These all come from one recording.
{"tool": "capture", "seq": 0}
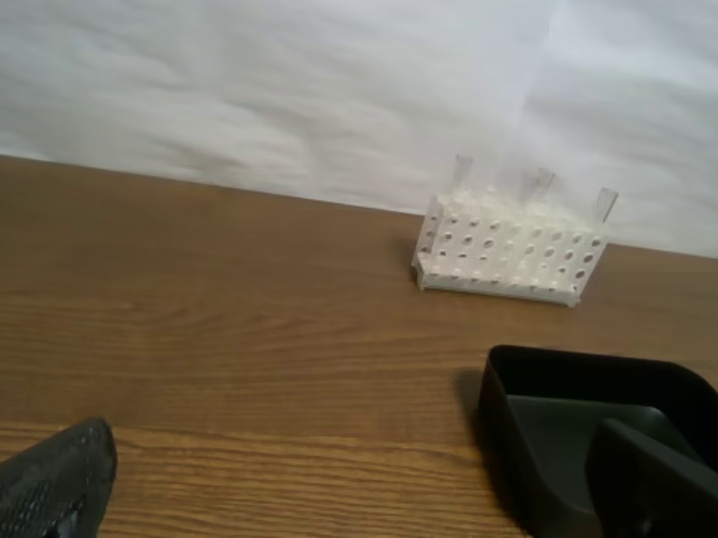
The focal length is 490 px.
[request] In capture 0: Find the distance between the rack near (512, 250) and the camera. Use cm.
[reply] ~48.2 centimetres
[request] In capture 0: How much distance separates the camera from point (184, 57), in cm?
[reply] ~53.0 centimetres
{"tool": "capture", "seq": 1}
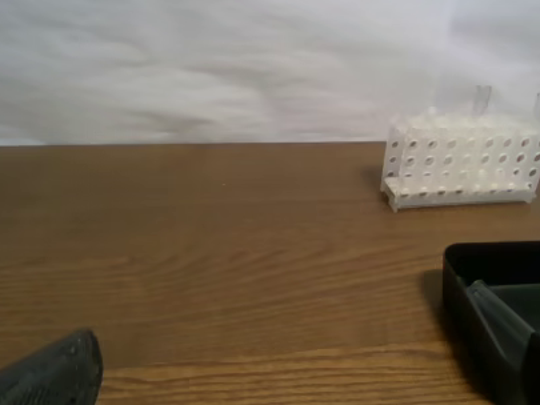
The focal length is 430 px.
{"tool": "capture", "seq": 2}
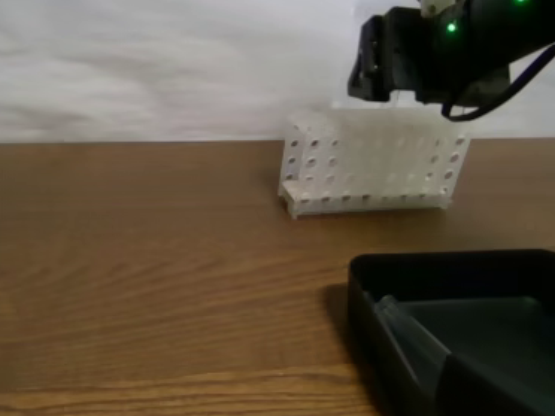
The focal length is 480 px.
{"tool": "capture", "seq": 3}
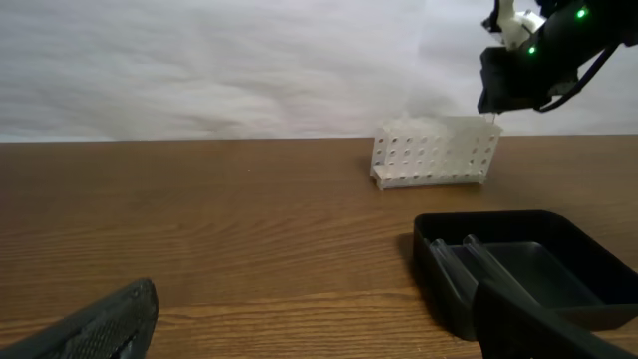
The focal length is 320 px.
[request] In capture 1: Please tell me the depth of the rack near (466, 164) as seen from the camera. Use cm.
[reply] ~46.0 centimetres
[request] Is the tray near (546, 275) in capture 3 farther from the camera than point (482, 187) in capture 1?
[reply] nope
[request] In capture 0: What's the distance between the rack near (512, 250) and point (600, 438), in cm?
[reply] ~40.6 centimetres
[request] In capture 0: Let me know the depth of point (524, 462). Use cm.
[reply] ~29.1 centimetres
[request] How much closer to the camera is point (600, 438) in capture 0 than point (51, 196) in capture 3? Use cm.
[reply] 33.8 centimetres
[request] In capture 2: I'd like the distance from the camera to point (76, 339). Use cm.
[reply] ~31.6 centimetres
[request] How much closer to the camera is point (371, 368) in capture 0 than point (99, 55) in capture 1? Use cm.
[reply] 18.9 centimetres
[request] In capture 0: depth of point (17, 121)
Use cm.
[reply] ~54.9 centimetres
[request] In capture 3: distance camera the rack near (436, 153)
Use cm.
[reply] ~47.8 centimetres
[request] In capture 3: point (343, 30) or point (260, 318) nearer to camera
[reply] point (260, 318)
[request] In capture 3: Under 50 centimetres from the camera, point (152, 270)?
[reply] yep
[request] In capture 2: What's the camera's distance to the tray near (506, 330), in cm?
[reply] ~39.2 centimetres
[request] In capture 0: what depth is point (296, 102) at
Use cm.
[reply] ~56.8 centimetres
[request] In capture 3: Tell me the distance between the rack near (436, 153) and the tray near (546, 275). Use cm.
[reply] ~20.8 centimetres
